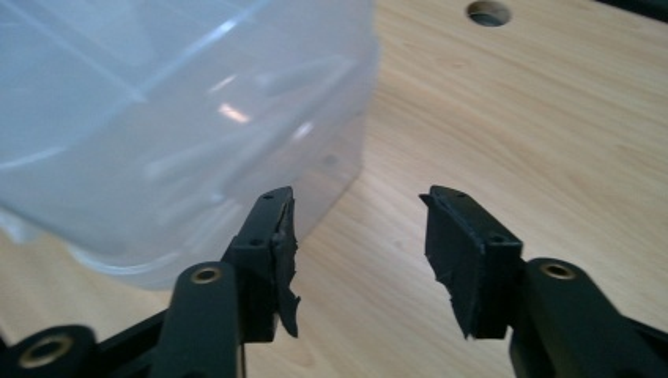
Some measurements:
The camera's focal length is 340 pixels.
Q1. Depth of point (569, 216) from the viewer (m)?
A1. 0.260 meters.

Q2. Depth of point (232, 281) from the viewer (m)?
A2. 0.067 meters.

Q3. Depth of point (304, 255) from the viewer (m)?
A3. 0.254 meters.

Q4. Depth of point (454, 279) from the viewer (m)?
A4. 0.084 meters.

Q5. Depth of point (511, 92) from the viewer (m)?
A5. 0.324 meters.

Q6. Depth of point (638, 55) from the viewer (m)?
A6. 0.340 meters.

